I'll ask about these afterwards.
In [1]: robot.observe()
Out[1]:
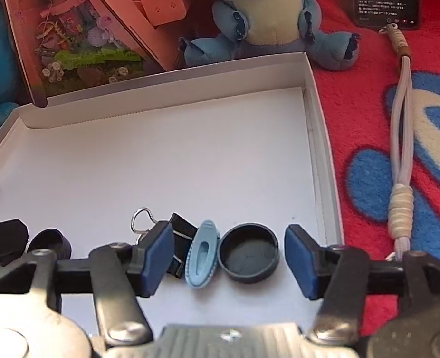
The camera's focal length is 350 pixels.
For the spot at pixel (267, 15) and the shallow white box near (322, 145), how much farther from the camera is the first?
The depth offset of the spot at pixel (267, 15) relative to the shallow white box near (322, 145) is 0.069m.
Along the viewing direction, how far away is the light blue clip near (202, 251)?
The distance from the camera to the light blue clip near (202, 251) is 0.202m.
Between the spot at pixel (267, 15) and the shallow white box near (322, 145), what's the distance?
In the real scene, the spot at pixel (267, 15) and the shallow white box near (322, 145) are separated by 0.138m, point to point.
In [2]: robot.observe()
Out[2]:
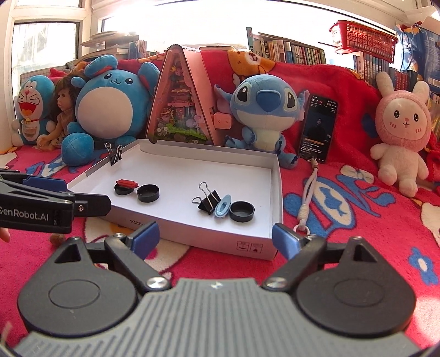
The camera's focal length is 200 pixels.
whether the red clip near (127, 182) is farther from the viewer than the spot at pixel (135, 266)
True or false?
true
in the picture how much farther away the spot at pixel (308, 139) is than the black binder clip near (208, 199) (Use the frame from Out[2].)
The extra depth of the spot at pixel (308, 139) over the black binder clip near (208, 199) is 0.189m.
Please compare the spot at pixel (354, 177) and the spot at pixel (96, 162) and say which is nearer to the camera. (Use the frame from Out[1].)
Of the spot at pixel (354, 177) and the spot at pixel (96, 162), nearest the camera position is the spot at pixel (354, 177).
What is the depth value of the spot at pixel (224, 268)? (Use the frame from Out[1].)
From the lens, the spot at pixel (224, 268) is about 0.190m away.
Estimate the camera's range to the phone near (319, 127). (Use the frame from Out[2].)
The photo places the phone near (319, 127) at a depth of 0.456m.
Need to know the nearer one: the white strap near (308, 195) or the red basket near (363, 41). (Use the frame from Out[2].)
When the white strap near (308, 195) and the red basket near (363, 41) are compared by distance to the camera, the closer is the white strap.
